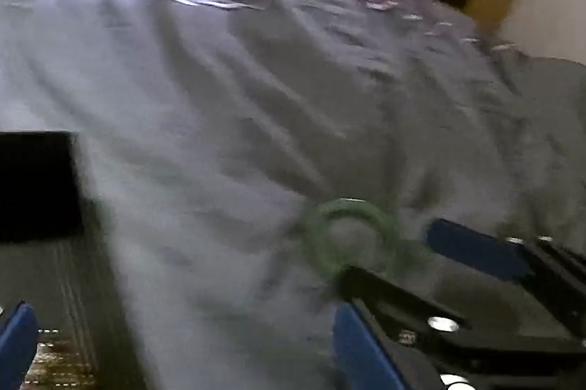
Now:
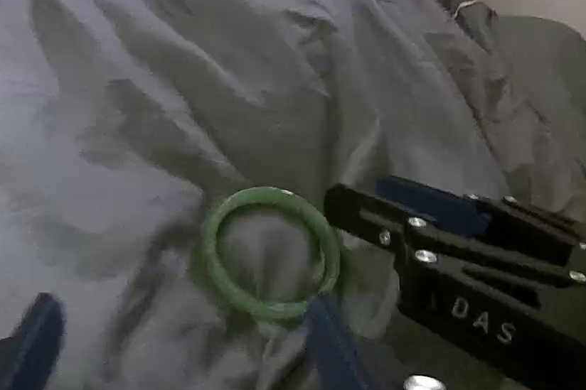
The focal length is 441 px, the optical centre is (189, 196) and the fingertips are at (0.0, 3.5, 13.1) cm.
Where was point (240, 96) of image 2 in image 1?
[328, 132]
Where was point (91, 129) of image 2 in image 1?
[228, 153]
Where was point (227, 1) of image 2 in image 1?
[314, 56]
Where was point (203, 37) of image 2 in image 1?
[297, 83]
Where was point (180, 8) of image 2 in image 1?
[277, 58]
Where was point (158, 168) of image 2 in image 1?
[276, 182]
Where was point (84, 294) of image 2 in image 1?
[241, 261]
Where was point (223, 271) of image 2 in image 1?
[325, 253]
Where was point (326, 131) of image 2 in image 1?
[390, 158]
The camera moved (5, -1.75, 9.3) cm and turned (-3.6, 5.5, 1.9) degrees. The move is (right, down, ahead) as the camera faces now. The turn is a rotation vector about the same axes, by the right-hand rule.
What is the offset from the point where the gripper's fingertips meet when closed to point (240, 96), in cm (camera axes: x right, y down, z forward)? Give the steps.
In image 1: (328, 132)
Lens distortion: too large to triangulate
Depth by eye ~ 26.5 cm
Right of the camera = (x - centre x) * depth / focal length = (240 - 189) * 26.5 / 441 = 3.1 cm
Down from the camera = (y - centre y) * depth / focal length = (96 - 196) * 26.5 / 441 = -6.0 cm
Offset = (right, down, depth) - fingertips = (3.1, -6.0, 26.5) - (0.0, 3.5, 13.1) = (3.1, -9.5, 13.4) cm
Would the fingertips close on that exact spot? no
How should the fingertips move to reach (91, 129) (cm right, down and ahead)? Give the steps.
In image 1: (228, 153)
Lens distortion: small
Without the rotation = (228, 153) rotated by (3.6, -5.5, -1.9) degrees = (184, 124)
Disparity in x = 184 - 91 = 93 px
Pixels from centre = 184 - 189 = -5 px
Depth = (focal length * move right - pixels from centre * move ahead) / disparity = (441 * 5 - (-5) * 9.3) / 93 = (2205 - (-46.5)) / 93 = 2251.5 / 93 = 24.2 cm
Right of the camera = (x - centre x) * depth / focal length = (91 - 189) * 24.2 / 441 = -5.4 cm
Down from the camera = (y - centre y) * depth / focal length = (129 - 196) * 24.2 / 441 = -3.7 cm
Offset = (right, down, depth) - fingertips = (-5.4, -3.7, 24.2) - (0.0, 3.5, 13.1) = (-5.4, -7.2, 11.1) cm
Would the fingertips close on that exact spot? no
